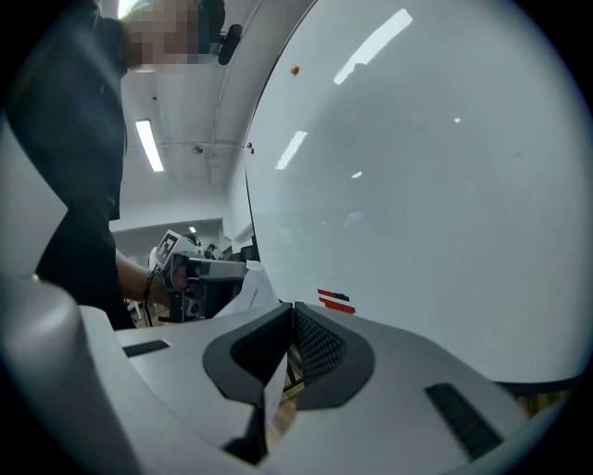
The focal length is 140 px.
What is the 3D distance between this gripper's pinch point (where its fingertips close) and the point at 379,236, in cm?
15.6

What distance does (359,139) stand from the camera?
18.1 centimetres

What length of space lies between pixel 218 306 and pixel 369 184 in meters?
0.32

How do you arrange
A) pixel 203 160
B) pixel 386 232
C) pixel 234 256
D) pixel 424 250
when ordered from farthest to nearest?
pixel 203 160
pixel 234 256
pixel 386 232
pixel 424 250

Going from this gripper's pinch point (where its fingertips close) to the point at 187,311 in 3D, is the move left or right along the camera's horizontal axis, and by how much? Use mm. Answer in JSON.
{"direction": "left", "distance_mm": 180}

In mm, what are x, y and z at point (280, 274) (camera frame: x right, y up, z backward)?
(-65, -150, -532)

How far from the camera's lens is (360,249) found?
8.48 inches

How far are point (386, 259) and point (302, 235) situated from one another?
0.706 ft

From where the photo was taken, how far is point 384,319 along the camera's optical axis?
18.4cm

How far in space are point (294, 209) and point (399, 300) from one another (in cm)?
31.0

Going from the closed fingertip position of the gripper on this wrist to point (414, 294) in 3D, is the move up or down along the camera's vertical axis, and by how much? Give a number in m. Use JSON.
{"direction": "down", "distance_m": 0.024}

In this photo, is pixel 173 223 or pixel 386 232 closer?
pixel 386 232

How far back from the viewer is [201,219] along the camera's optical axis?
127.47 inches

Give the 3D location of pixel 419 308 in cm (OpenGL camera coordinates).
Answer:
(16.1, -9.6, -13.8)

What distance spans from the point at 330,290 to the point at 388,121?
31.9cm

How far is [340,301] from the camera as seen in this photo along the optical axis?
26.9 cm

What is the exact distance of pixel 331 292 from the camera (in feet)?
0.95

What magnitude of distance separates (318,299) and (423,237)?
276 mm

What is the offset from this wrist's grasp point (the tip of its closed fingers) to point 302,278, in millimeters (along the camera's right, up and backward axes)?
(22, -70, -283)

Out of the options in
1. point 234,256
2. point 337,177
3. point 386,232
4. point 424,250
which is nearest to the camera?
point 424,250

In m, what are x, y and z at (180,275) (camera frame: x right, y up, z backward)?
(-0.198, -0.067, -0.193)

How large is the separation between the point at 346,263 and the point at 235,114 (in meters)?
2.56

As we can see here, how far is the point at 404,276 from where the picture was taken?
0.16 m

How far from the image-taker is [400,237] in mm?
158

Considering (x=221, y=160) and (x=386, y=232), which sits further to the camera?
(x=221, y=160)

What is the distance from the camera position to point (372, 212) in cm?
18.8
